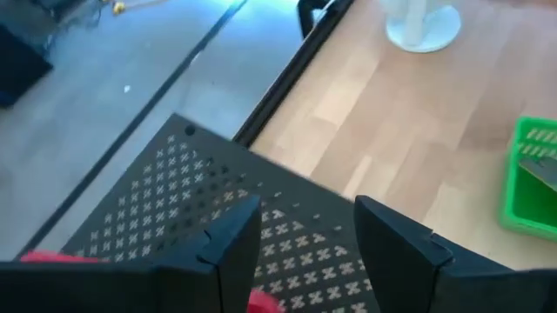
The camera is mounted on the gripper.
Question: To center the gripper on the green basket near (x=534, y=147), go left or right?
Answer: Right

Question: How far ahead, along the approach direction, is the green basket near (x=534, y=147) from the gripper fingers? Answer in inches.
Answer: About 6.9 inches

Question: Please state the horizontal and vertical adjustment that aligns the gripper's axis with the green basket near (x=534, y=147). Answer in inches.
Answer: Right 9.7 inches / down 1.2 inches

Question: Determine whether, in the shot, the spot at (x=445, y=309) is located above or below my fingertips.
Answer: Below

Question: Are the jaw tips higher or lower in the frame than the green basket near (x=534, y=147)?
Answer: Lower

